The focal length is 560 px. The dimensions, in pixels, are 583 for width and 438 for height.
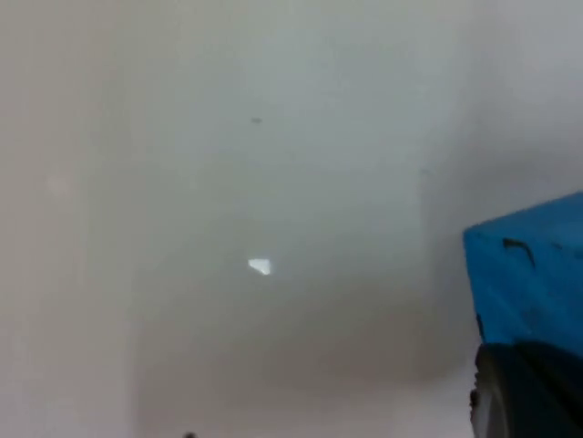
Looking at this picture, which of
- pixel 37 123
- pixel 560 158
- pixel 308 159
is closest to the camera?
pixel 37 123

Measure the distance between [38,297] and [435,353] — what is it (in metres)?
0.095

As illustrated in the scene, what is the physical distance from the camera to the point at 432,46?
0.458ft

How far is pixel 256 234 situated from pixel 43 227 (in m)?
0.043

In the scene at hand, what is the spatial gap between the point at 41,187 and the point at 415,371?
3.83 inches

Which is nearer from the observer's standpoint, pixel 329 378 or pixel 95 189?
pixel 95 189

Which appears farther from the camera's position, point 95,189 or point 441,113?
point 441,113

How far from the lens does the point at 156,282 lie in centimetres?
11.7

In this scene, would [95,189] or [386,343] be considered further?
[386,343]

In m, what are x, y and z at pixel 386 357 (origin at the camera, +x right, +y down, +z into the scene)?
(0.023, 0.032, 0.139)

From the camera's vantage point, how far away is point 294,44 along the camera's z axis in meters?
0.126

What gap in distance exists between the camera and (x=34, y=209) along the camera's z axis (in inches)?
4.24

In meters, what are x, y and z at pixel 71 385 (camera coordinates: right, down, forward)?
(-0.044, 0.031, 0.112)

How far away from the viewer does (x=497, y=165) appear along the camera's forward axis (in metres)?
0.149

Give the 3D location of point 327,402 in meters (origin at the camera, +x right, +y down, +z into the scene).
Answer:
(0.008, 0.041, 0.133)

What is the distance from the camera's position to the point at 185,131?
0.118 meters

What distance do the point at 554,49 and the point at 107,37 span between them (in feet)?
0.384

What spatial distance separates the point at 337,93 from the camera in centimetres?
13.0

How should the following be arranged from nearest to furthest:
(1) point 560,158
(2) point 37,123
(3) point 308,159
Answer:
(2) point 37,123, (3) point 308,159, (1) point 560,158

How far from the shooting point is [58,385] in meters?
0.111

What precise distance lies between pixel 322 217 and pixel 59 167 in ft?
0.187

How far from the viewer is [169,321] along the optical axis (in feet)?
0.388
